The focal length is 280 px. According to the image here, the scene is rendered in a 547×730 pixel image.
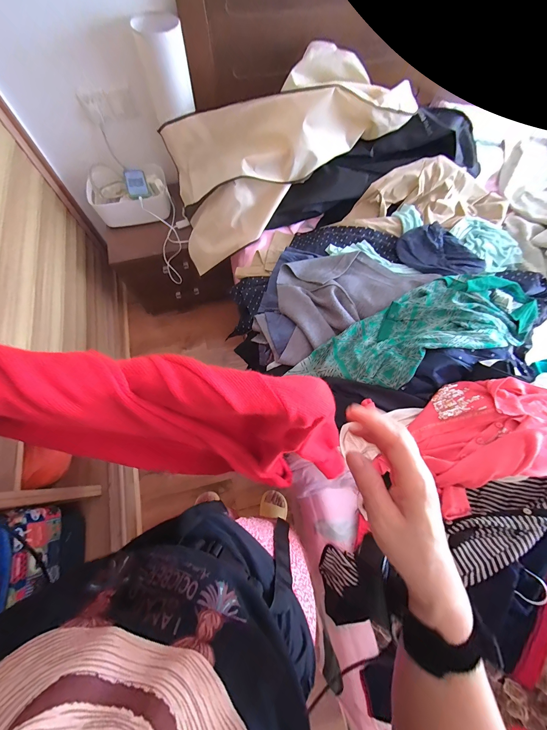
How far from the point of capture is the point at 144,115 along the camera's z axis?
101.5 centimetres

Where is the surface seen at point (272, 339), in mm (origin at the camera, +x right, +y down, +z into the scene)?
(-2, -75, 798)

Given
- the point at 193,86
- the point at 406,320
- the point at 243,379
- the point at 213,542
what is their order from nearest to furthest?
1. the point at 243,379
2. the point at 213,542
3. the point at 406,320
4. the point at 193,86

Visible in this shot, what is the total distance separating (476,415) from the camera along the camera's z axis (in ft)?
2.020

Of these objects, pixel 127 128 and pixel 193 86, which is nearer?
pixel 193 86

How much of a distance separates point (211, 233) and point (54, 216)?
1.938 ft

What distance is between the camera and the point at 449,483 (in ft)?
1.900

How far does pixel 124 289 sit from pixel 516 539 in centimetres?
167.6

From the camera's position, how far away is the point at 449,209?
0.934 meters

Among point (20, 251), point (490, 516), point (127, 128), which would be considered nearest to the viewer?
point (490, 516)

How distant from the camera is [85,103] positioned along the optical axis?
957 millimetres

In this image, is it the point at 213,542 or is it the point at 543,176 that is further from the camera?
the point at 543,176

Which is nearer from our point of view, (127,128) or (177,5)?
(177,5)

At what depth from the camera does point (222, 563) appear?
32.0 centimetres

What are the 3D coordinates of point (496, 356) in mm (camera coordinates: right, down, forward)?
(551, -20, 682)

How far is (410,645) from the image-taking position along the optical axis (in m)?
0.215

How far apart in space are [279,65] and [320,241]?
0.579 metres

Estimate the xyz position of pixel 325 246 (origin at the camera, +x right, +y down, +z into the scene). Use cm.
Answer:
(17.6, -39.9, 92.7)

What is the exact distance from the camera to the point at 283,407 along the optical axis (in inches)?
6.25

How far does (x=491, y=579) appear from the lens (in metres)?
0.491

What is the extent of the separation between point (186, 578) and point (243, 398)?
9.46 inches

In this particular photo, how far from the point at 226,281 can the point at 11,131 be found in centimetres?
83.1

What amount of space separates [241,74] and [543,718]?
1647 mm
